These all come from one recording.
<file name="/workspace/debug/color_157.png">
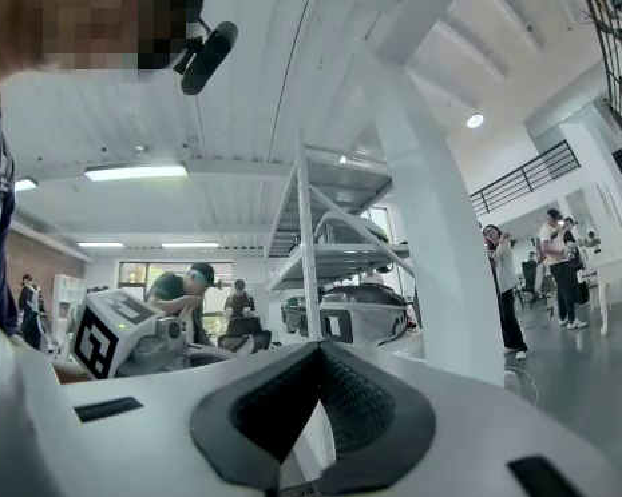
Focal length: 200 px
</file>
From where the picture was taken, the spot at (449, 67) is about 8 ft away.
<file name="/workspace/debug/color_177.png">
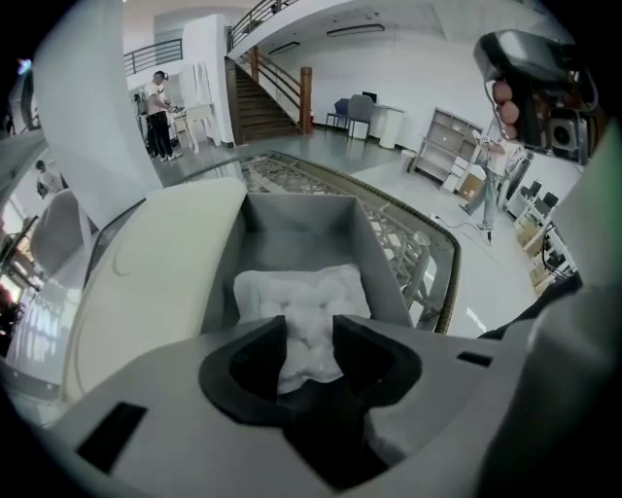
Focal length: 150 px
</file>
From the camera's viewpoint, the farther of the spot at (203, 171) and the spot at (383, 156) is the spot at (383, 156).
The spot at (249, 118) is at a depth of 6 ft.
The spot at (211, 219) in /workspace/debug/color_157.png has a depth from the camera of 11 ft.
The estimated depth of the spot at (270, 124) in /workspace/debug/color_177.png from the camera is 7 ft.
